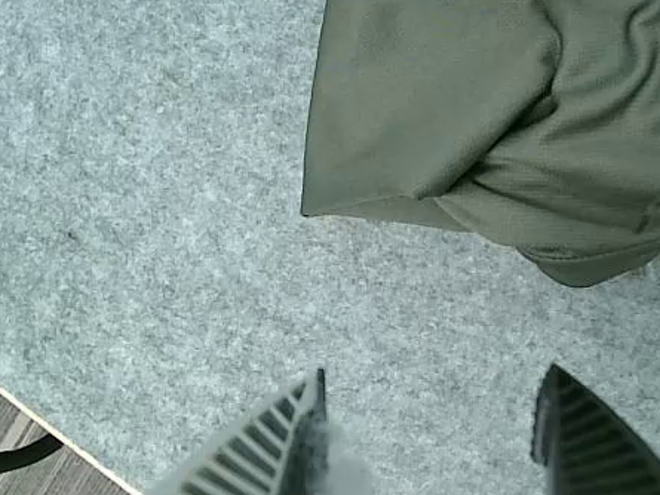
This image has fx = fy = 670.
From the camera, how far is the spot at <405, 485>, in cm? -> About 26.8 cm
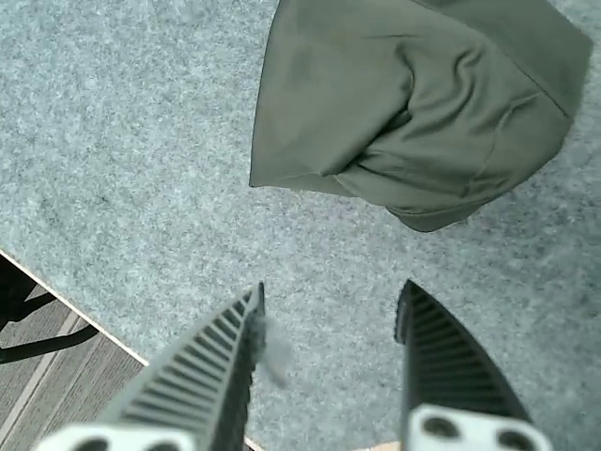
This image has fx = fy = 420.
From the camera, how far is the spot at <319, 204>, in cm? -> About 26.8 cm
